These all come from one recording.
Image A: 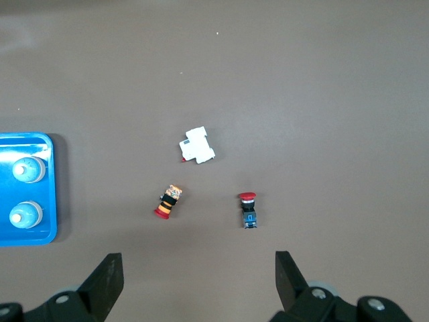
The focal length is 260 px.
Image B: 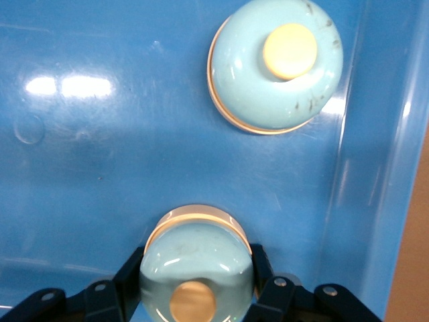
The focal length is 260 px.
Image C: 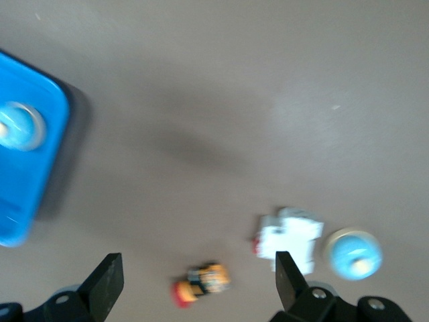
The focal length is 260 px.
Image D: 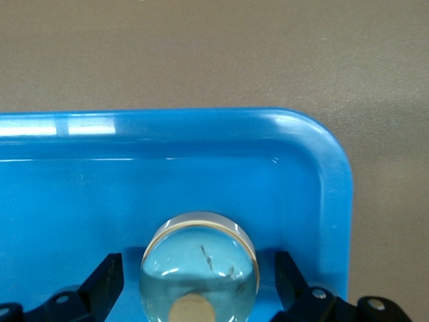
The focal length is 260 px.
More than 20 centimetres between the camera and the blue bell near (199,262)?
no
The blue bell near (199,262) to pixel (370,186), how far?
around 10.3 centimetres
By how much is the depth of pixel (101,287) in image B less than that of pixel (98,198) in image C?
27.7 centimetres
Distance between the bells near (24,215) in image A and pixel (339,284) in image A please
around 76.1 centimetres
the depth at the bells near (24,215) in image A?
around 59.0 centimetres
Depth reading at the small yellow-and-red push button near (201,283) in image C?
around 36.4 centimetres
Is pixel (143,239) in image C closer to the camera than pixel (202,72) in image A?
yes
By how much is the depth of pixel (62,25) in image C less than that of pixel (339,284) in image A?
28.8 centimetres
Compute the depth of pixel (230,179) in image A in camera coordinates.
around 62.3 centimetres
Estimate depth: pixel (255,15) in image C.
around 31.1 centimetres
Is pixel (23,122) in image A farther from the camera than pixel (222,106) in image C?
yes
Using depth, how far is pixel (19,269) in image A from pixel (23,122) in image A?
around 36.1 centimetres
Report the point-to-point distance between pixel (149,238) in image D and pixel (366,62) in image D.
around 15.3 centimetres
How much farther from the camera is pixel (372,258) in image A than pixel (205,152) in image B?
47.9 centimetres
